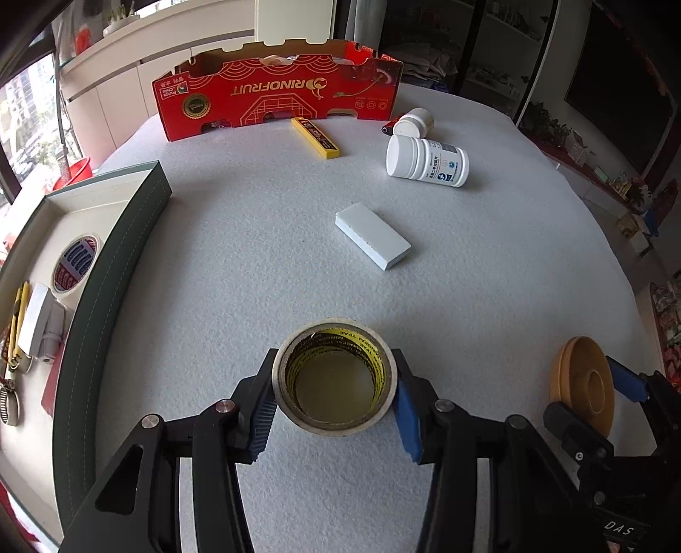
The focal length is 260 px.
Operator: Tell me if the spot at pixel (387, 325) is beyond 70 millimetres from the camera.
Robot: Yes.
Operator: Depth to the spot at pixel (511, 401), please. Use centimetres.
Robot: ~11.9 centimetres.
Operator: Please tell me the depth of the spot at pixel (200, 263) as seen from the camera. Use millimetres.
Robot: ~151 millimetres.
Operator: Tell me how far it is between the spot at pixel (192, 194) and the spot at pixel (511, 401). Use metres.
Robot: ~0.275 metres.
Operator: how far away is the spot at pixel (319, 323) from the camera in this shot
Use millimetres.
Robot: ~101 millimetres.
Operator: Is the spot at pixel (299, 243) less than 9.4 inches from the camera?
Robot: Yes.
